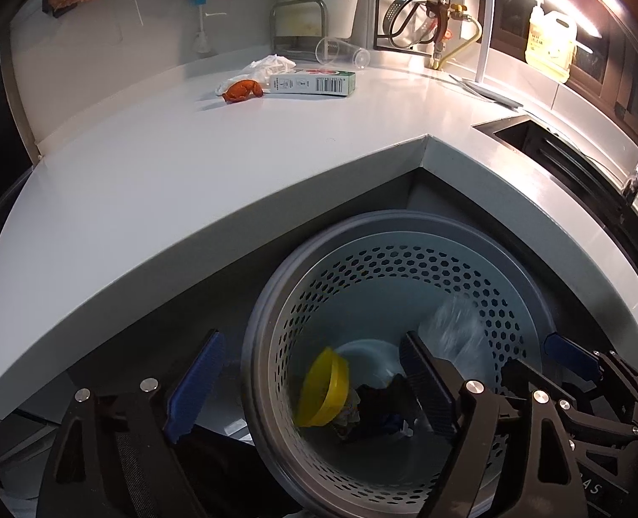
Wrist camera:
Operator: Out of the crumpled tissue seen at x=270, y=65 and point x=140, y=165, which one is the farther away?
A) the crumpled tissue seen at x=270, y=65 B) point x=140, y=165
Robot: A)
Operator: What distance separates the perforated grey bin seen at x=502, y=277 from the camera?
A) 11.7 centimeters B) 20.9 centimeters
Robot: B)
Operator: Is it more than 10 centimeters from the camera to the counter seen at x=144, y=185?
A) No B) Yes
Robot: B)
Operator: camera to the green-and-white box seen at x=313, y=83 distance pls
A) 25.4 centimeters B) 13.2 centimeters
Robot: A)
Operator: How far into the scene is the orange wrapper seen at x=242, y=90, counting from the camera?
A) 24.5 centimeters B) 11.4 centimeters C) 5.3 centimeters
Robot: A)
